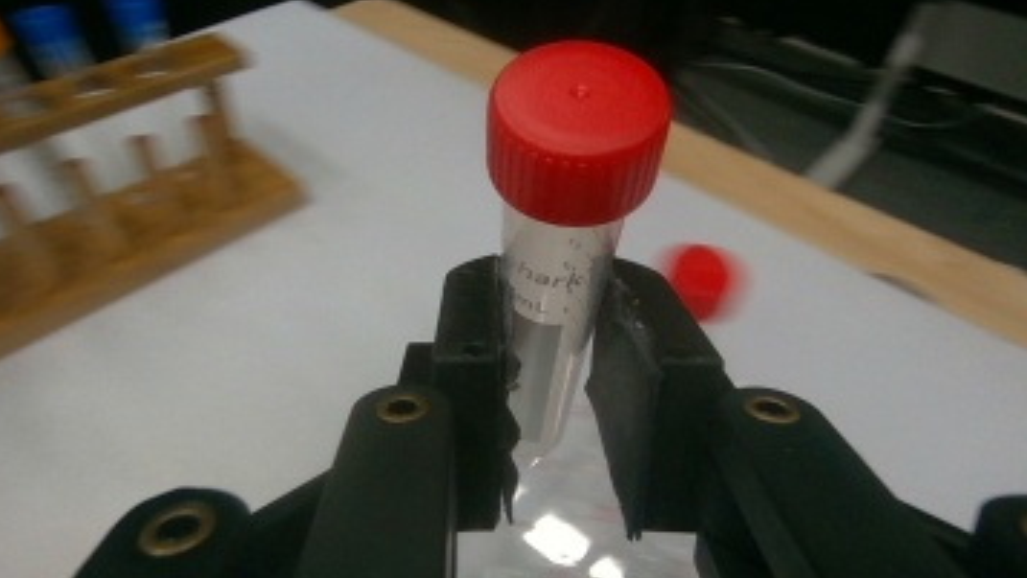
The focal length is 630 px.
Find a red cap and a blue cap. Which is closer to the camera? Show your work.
Red cap: at (579, 102), depth ≈ 5.9 cm
Blue cap: at (136, 7), depth ≈ 28.6 cm
Depths: 5.9 < 28.6
Closer: red cap
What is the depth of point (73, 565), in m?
0.226
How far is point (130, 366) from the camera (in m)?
0.288
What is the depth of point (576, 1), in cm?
147.7
